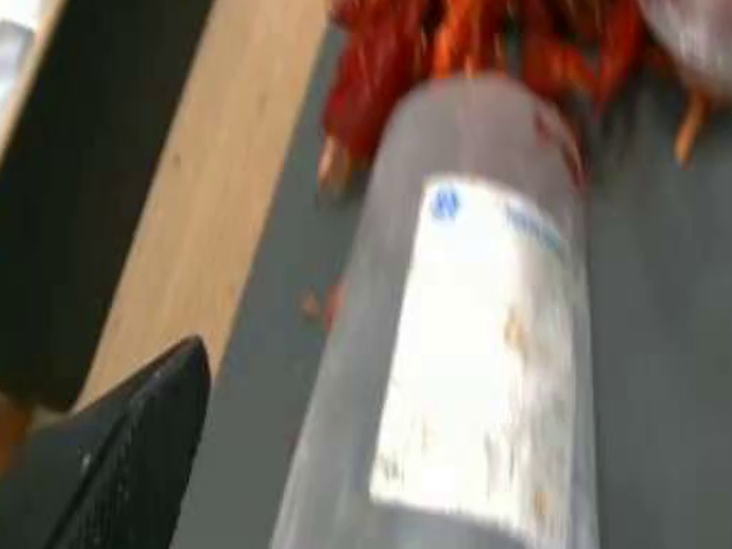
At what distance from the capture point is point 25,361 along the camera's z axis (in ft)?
1.198

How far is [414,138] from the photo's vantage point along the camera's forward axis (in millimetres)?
175

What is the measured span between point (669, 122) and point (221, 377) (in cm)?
19.9

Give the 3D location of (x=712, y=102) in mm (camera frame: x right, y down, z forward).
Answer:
(94, -35, 181)

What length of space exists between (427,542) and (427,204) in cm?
6.2

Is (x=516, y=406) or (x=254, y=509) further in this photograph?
(x=254, y=509)

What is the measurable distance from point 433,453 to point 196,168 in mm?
291

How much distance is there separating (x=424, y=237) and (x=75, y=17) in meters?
0.295

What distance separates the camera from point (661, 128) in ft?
0.619

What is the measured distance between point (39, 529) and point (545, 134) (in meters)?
0.130

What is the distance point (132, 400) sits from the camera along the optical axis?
0.102 m

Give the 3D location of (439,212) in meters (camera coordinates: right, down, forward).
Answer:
(0.017, -0.010, 0.156)

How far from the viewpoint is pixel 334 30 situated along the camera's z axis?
329mm

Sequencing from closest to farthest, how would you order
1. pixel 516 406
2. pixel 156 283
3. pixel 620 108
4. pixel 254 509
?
pixel 516 406 → pixel 620 108 → pixel 254 509 → pixel 156 283

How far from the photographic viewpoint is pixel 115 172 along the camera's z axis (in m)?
0.396

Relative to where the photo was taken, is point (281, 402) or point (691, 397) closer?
point (691, 397)

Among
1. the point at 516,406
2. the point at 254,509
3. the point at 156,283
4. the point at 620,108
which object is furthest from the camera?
the point at 156,283

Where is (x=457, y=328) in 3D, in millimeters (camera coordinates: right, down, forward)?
(19, 8, 138)

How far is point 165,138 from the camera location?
0.420 meters

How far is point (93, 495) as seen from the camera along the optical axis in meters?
0.090

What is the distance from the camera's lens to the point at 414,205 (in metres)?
0.162

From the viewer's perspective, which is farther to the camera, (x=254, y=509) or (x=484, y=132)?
(x=254, y=509)

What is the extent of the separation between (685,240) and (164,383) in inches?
5.15
